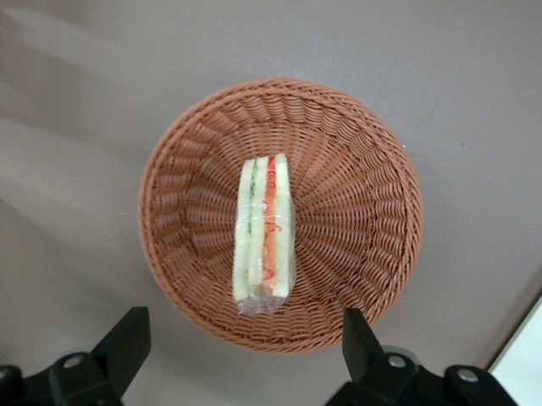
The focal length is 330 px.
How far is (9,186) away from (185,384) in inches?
13.78

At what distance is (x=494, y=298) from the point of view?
388 mm

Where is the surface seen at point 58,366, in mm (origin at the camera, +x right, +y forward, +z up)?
(-67, 102, -50)

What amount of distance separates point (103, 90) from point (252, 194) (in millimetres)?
226

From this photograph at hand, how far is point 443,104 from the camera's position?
348 mm

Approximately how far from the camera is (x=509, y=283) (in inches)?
15.06

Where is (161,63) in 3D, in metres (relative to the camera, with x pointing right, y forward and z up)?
(-0.125, 0.366, 0.162)

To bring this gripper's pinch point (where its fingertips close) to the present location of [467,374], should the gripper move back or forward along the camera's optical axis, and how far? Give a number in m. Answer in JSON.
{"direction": "back", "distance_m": 0.069}

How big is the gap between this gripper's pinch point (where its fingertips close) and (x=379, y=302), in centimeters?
22.0

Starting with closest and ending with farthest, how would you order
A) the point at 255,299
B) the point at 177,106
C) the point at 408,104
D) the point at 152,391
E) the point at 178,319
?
the point at 255,299
the point at 408,104
the point at 177,106
the point at 178,319
the point at 152,391

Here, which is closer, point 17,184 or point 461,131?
point 461,131

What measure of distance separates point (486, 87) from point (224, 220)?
1.034 ft

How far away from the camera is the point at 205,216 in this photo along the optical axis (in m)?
0.388

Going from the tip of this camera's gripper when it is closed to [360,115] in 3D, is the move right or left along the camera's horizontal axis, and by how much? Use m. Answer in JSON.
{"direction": "right", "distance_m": 0.093}

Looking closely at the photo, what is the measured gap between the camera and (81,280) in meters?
0.437

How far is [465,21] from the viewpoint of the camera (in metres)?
0.329

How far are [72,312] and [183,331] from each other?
0.158m

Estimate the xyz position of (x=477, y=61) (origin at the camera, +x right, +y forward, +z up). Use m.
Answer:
(0.210, 0.336, 0.151)

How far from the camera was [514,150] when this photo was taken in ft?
1.151

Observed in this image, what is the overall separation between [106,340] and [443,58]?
0.382m

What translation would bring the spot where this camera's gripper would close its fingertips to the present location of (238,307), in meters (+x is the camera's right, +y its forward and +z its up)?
(-0.017, 0.112, -0.032)

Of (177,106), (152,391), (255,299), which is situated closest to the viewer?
(255,299)

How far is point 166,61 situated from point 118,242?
230mm

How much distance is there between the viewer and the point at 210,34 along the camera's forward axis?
1.164 ft

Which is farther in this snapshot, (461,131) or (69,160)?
(69,160)

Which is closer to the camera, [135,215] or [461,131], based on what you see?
[461,131]

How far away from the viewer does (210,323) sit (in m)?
0.372
